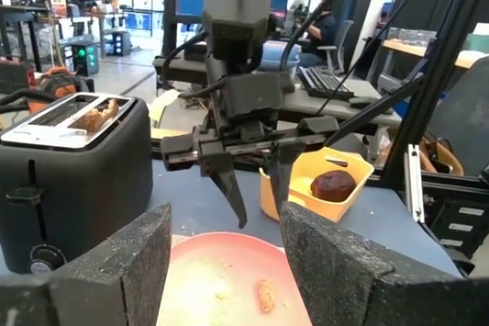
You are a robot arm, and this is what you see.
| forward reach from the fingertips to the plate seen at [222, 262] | 0.234 m |
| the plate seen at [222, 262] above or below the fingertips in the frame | below |
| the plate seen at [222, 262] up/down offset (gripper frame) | 0.198 m down |
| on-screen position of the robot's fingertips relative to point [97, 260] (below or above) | above |
